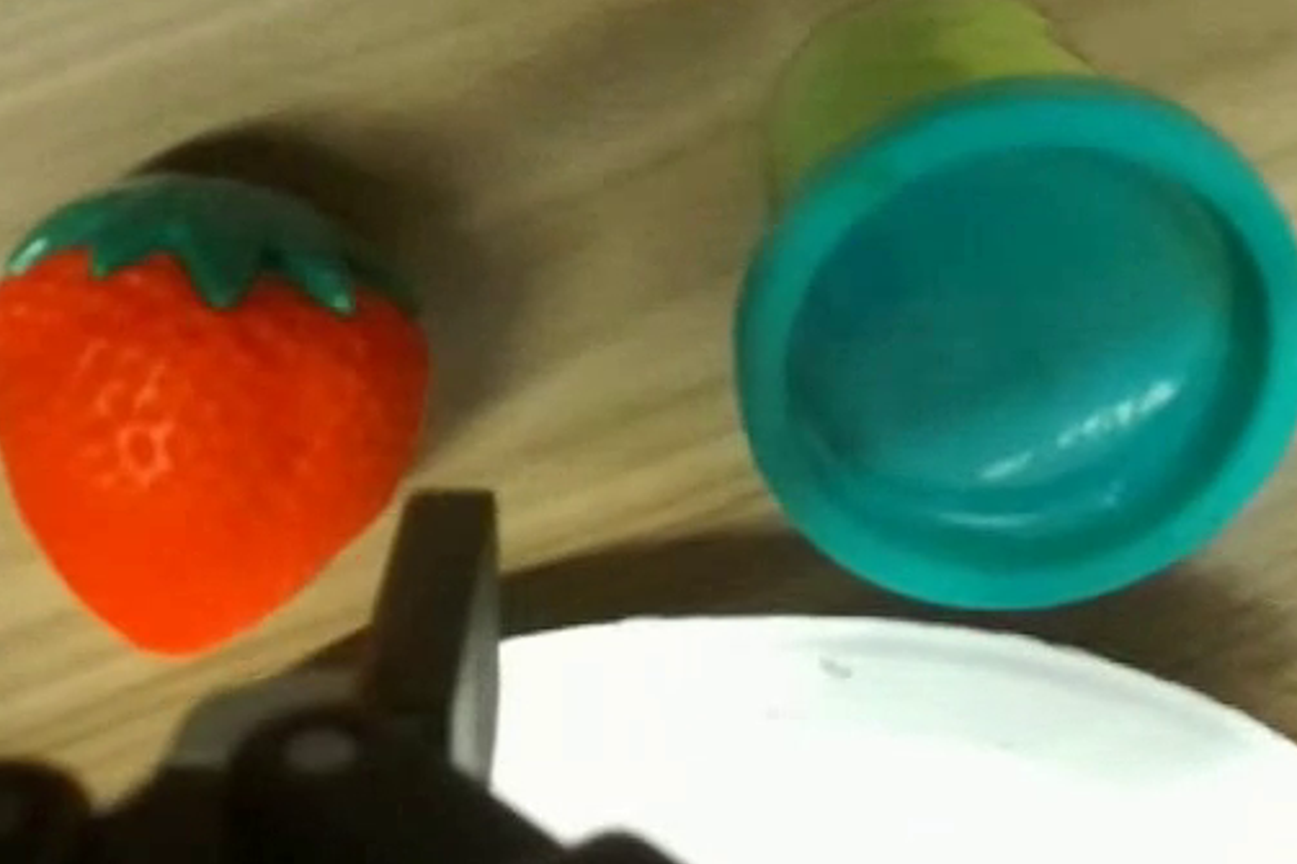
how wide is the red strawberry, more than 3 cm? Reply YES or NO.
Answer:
YES
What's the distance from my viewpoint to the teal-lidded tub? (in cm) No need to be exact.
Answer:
17 cm
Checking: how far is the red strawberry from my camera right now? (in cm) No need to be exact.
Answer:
18 cm
